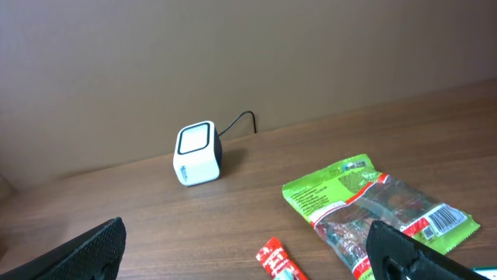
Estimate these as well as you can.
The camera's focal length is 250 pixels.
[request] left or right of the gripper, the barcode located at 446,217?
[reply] right
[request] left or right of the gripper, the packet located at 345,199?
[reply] right
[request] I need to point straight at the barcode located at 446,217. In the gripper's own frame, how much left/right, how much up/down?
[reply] right by 8.0 inches; down by 4.2 inches
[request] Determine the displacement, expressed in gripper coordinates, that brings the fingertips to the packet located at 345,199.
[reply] right by 4.8 inches; down by 5.0 inches; forward by 7.2 inches
